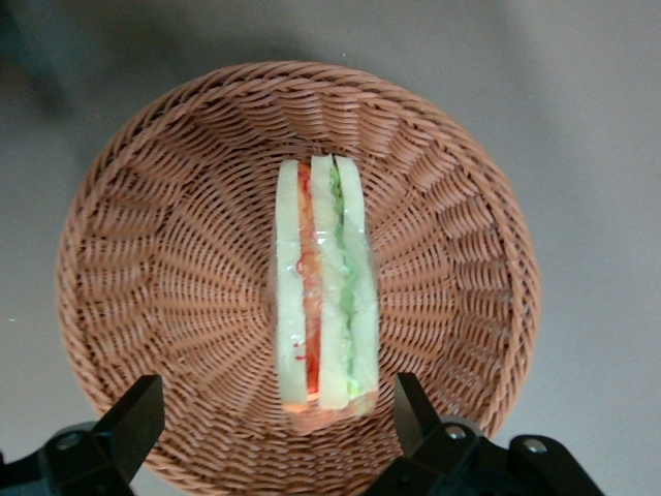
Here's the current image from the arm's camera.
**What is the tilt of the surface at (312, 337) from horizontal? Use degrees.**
around 33 degrees

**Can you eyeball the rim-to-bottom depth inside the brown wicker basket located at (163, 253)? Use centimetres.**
around 4.2 cm

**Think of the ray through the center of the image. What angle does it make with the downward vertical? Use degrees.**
around 11 degrees

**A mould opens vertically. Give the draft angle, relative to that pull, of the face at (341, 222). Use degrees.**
around 38 degrees

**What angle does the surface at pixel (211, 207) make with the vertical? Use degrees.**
around 83 degrees

